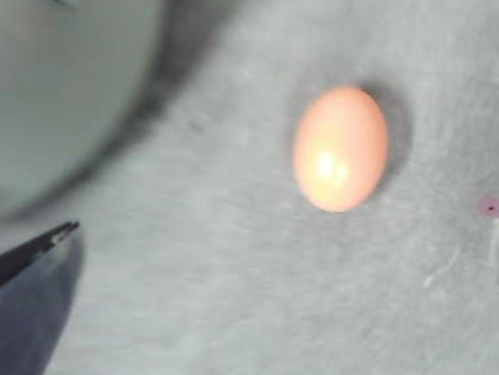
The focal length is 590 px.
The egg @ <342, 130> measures 0.043 m across.
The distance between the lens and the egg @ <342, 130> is 0.269 m.
